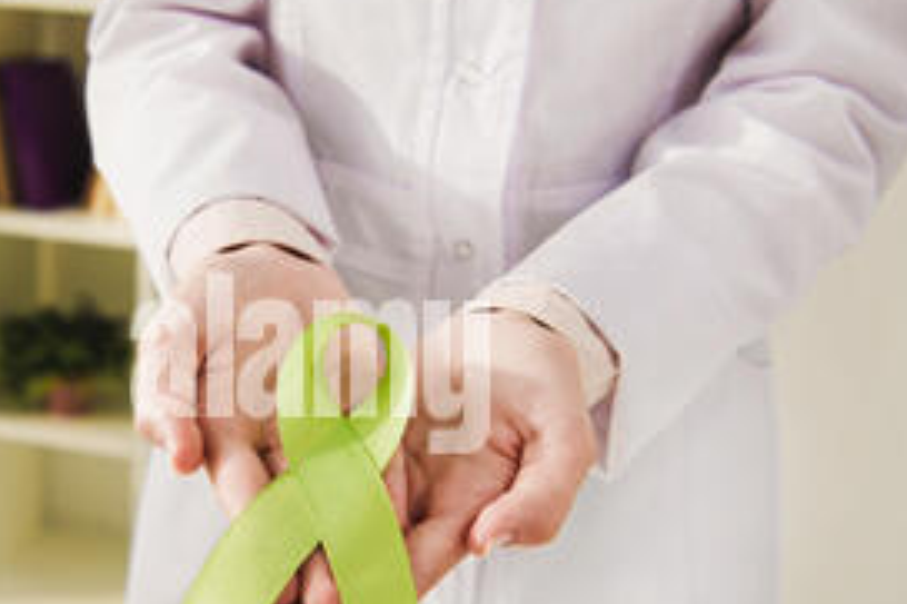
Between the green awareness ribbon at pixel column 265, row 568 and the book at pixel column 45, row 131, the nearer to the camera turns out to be the green awareness ribbon.
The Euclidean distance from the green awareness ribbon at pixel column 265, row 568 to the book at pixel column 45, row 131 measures 1.8 m.
